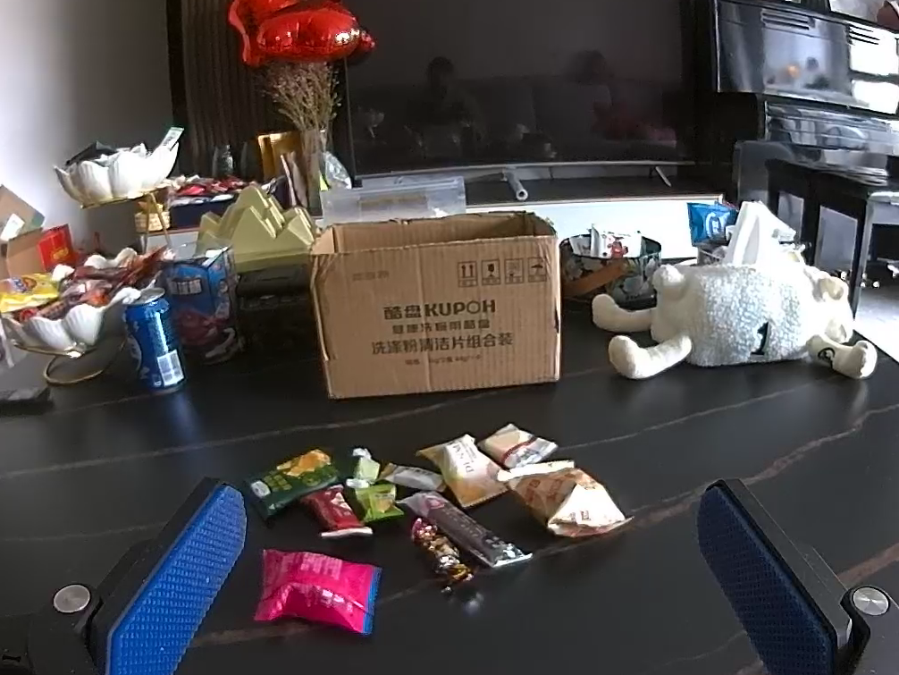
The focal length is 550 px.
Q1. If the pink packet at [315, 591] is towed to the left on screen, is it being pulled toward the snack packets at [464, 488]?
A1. no

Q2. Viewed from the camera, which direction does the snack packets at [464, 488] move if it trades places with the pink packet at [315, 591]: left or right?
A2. left

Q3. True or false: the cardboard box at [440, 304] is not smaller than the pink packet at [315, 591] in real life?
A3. true

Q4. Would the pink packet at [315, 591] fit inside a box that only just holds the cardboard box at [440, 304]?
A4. yes

